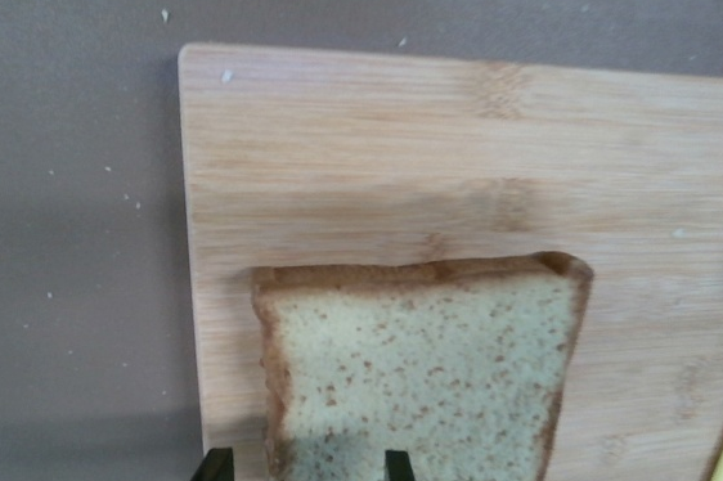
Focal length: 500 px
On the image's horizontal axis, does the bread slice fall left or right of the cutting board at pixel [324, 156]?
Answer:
right
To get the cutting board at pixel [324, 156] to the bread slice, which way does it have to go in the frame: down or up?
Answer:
down
